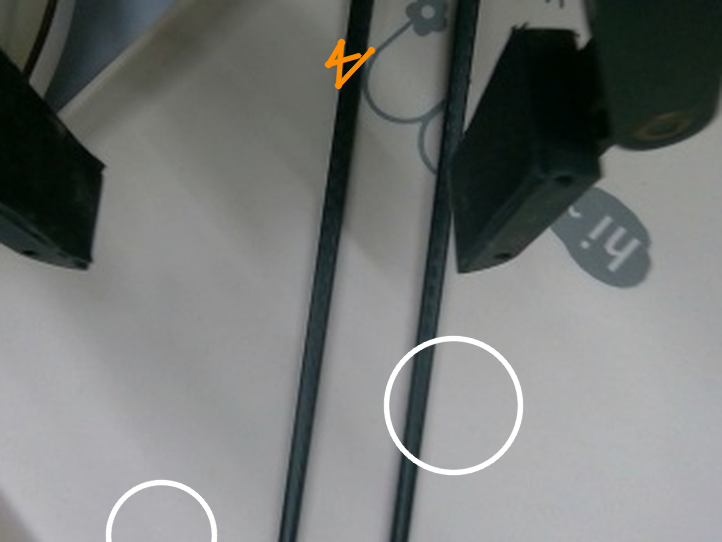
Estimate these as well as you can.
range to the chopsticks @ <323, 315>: 130 millimetres
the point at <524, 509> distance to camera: 129 millimetres
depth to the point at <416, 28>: 132 millimetres
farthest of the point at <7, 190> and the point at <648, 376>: the point at <648, 376>
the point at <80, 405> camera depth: 130 millimetres
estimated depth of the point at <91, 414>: 130 millimetres
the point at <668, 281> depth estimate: 129 millimetres
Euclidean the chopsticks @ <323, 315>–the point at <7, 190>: 79 millimetres
